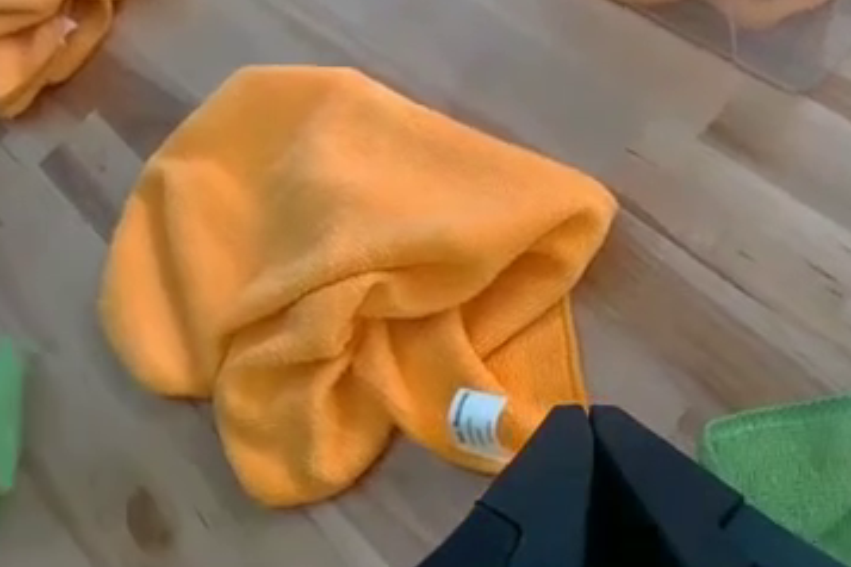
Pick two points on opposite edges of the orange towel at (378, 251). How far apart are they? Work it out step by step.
Real span ~ 18.3 cm
Edge pixels: (266, 501), (440, 115)
Span in the image = sqrt((440 - 266)**2 + (501 - 115)**2) = 423 px
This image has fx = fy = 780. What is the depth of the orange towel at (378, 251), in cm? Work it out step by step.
Distance from the camera = focal length * real span / span in the image = 780 * 18.3 / 423 = 33.7 cm
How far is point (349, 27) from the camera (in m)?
0.42
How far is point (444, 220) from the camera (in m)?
0.31
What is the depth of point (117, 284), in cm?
37.4
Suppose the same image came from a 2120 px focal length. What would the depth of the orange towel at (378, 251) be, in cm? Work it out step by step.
Distance from the camera = focal length * real span / span in the image = 2120 * 18.3 / 423 = 91.7 cm
